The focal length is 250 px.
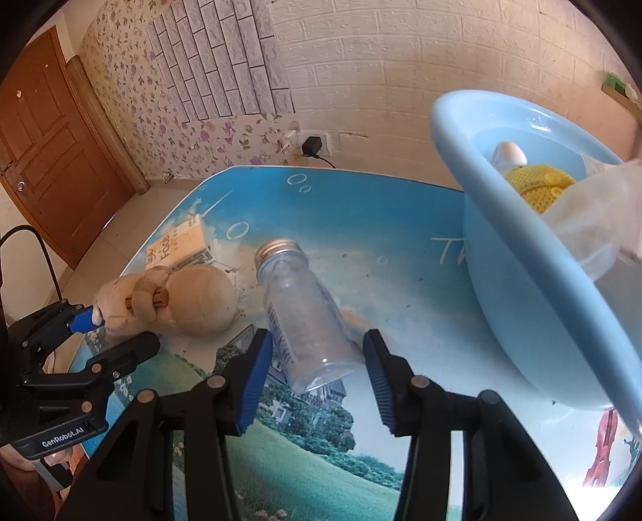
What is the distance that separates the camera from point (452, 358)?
11.3 cm

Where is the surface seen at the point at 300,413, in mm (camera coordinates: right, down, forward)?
(-9, 73, 111)

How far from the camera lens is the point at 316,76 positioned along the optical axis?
538mm

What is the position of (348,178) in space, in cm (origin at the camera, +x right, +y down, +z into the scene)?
(2.8, -8.8, 22.4)

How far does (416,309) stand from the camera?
13.5 cm

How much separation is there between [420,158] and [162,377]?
0.748m

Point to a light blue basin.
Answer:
(534, 281)

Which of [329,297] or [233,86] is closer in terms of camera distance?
[329,297]

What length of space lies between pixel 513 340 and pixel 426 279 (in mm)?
70

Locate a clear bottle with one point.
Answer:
(305, 317)

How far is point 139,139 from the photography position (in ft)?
3.752

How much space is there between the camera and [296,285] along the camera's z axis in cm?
12.4

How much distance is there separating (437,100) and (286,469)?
0.202 metres

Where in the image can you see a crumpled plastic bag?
(598, 213)

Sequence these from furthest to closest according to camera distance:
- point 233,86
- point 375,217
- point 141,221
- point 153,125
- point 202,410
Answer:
point 141,221
point 153,125
point 233,86
point 375,217
point 202,410

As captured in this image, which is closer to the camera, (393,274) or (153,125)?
(393,274)

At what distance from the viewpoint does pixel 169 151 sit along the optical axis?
3.708ft

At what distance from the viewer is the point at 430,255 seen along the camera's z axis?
6.14 inches

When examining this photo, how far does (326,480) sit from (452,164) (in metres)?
0.142

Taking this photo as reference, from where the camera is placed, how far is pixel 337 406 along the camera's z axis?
4.34 inches
